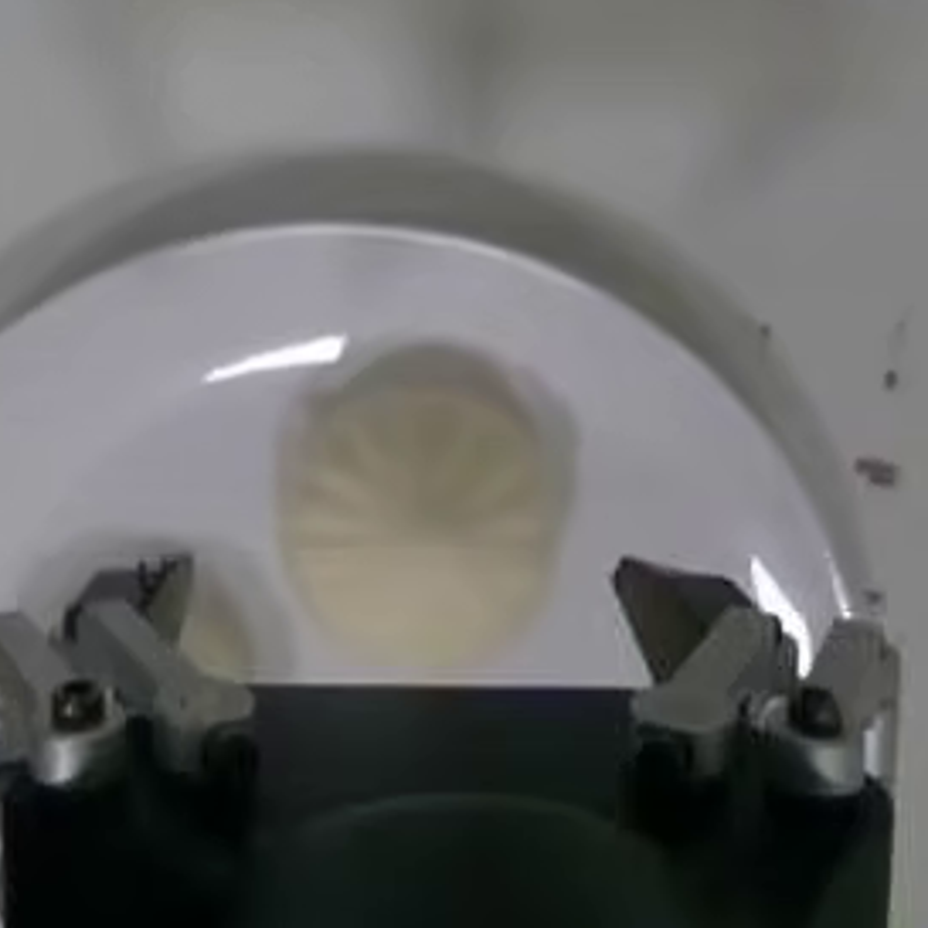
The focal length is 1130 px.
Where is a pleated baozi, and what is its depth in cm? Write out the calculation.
Pixel: (423, 501)
Opposite edges: (423, 345), (423, 664)
Size in pixels = 664 - 345 = 319 px
Real size ≈ 9.6 cm
Depth = focal length · real size / size in pixels = 1130 · 9.6 / 319 = 34.0 cm
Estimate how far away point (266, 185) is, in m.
0.340
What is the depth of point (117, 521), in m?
0.326
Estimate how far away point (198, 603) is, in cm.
33.1
